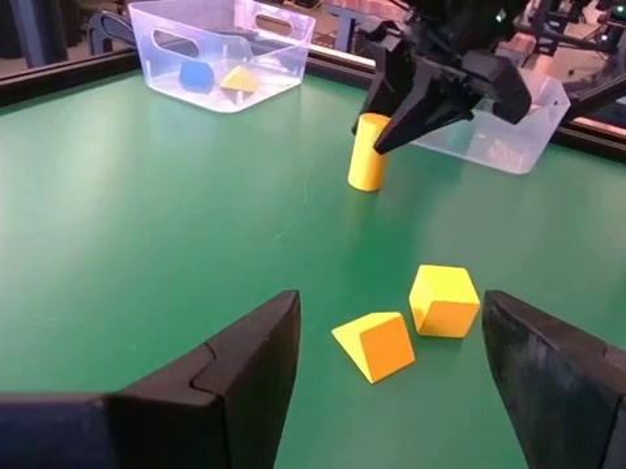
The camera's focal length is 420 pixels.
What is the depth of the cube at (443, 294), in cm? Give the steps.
True span ≈ 4.1 cm
Edge pixels: (441, 336), (446, 266)
Span in the image = √((446 - 441)² + (336 - 266)²) = 70 px
Depth = focal length × true span / span in the image = 420 × 4.1 / 70 = 24.6 cm
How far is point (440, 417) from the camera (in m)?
0.210
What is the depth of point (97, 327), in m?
0.218
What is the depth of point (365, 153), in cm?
35.7
